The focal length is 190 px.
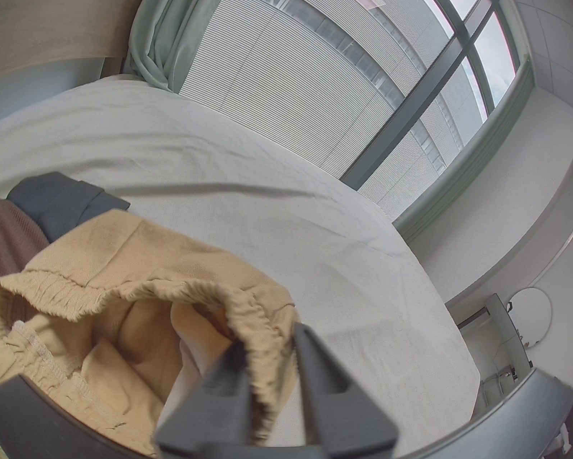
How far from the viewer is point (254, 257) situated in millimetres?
296

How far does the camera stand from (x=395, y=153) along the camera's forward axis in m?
1.245

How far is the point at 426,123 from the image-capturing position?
3.634ft

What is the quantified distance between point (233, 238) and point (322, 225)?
304 mm

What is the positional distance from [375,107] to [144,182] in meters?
1.393

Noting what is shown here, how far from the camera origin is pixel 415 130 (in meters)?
1.135

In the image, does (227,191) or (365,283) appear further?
(365,283)

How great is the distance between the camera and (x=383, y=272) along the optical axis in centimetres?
57.2

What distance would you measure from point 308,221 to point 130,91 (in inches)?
30.48

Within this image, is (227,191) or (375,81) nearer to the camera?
(227,191)

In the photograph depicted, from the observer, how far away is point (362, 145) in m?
1.265

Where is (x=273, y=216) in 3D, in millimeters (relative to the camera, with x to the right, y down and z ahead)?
(-28, -29, 412)

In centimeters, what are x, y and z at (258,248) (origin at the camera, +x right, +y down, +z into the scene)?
(-4.8, 3.2, 31.4)

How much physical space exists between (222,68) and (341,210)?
2.993 ft

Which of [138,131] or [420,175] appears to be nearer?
[138,131]

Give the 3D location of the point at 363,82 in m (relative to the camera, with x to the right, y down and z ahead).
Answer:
(0.491, -0.905, 0.931)

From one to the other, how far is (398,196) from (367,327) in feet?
5.145

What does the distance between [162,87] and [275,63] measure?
580 mm

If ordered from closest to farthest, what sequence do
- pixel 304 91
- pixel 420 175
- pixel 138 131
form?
pixel 138 131, pixel 304 91, pixel 420 175

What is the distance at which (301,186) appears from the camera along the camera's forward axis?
661 millimetres

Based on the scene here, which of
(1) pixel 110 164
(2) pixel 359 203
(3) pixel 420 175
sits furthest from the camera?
(3) pixel 420 175

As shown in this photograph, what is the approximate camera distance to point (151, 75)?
541mm

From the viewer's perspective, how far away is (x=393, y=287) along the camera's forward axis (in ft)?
1.777
